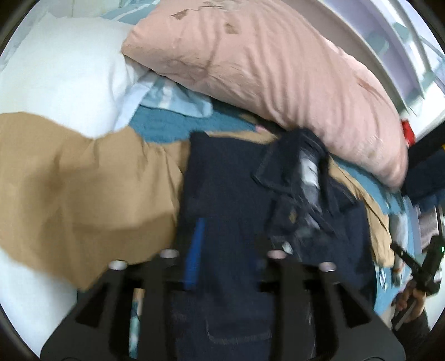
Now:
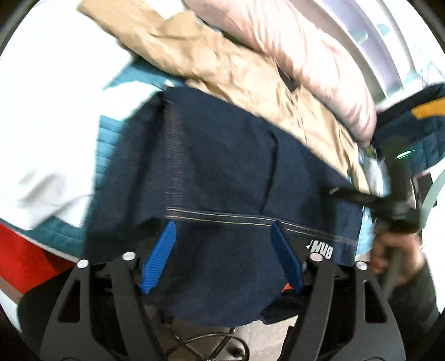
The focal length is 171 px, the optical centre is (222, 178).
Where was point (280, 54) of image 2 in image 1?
[306, 125]
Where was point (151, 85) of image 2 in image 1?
hidden
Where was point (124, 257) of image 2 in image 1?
on the gripper
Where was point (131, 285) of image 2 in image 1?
on the gripper
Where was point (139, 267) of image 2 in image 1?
on the gripper
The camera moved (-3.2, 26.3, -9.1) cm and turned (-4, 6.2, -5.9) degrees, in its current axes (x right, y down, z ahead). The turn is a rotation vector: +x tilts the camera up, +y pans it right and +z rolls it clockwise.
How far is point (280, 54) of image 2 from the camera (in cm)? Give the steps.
Same point in image 1: (306, 125)
Lens distortion: too large to triangulate
Depth ~ 38.5 cm
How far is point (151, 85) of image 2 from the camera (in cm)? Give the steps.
Same point in image 1: hidden, so can't triangulate
Depth ~ 20.9 cm
